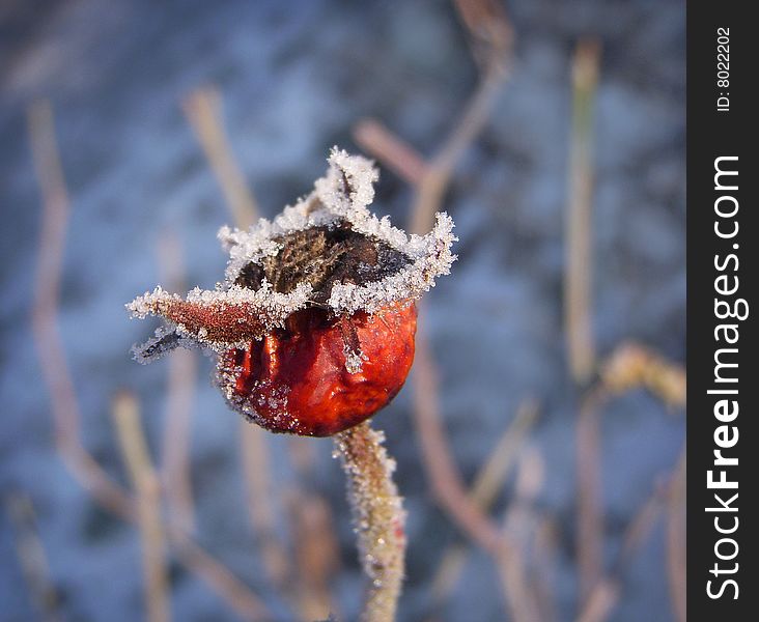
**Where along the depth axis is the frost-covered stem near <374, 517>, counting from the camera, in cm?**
10.5cm

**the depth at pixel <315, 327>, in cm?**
9.9cm

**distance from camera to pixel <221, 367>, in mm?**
99mm

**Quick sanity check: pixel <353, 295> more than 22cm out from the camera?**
no

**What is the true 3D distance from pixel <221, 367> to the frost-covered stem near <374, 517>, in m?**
0.022m

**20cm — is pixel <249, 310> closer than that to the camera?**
yes

